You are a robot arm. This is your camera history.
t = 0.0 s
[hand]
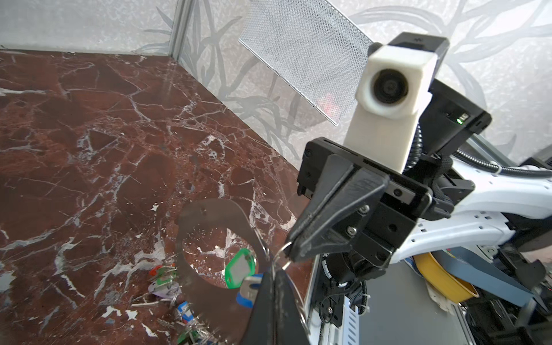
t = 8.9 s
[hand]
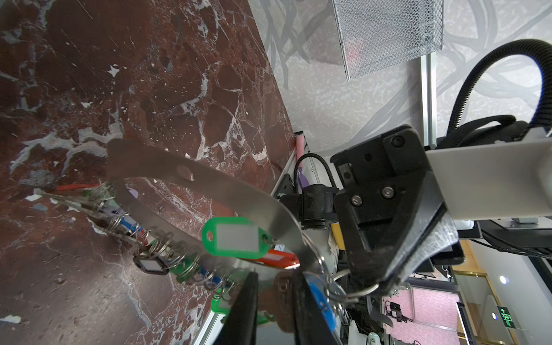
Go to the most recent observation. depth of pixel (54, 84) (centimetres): 17.9
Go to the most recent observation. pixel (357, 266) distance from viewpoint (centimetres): 9.0
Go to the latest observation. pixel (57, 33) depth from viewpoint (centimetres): 18.5
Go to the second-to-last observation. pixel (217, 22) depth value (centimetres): 63.0
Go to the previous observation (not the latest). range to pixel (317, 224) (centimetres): 11.6
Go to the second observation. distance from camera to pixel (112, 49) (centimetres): 22.2
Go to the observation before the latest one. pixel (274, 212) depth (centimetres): 47.3
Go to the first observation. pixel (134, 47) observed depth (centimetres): 59.1
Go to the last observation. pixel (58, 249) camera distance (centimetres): 17.0
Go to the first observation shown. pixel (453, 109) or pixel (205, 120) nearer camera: pixel (453, 109)
